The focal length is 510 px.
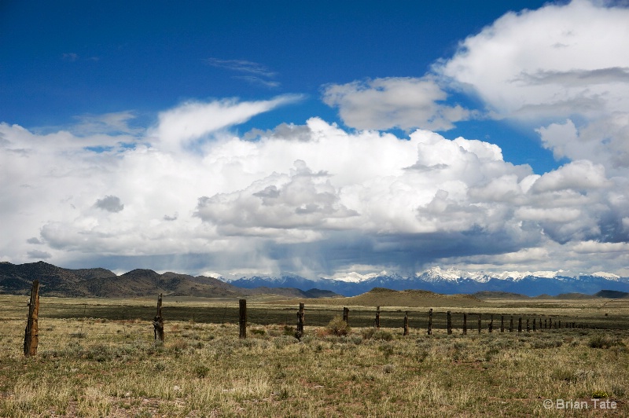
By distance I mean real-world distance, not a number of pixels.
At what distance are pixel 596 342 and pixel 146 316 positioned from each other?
6103 cm

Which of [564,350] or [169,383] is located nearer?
[169,383]

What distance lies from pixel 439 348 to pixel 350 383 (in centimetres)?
1097

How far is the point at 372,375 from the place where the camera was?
1750 centimetres

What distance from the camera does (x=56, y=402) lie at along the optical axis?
12.5 meters

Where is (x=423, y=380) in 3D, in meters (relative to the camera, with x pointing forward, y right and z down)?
(16.73, 3.55, 5.60)

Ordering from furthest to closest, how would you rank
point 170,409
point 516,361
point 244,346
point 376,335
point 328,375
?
point 376,335 → point 244,346 → point 516,361 → point 328,375 → point 170,409

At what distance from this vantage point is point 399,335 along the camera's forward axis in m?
37.0

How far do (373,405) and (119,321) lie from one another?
45218 mm

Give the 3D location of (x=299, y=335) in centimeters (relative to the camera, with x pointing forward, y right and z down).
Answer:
(3109, -88, 764)

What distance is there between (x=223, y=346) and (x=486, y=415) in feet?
51.0

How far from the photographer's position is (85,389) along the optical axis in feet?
46.7

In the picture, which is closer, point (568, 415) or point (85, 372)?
point (568, 415)

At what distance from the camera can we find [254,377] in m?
16.9

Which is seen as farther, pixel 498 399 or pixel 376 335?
pixel 376 335

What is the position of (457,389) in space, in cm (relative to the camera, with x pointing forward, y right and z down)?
(1592, 445, 559)

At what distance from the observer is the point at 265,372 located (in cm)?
1819

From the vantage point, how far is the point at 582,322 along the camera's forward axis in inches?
3061

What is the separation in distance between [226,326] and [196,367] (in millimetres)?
31238

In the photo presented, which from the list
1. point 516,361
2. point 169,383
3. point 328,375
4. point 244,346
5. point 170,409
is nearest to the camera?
point 170,409

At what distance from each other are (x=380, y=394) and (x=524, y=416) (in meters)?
3.99

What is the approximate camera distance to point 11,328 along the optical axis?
124ft

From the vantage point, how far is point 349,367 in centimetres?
1975
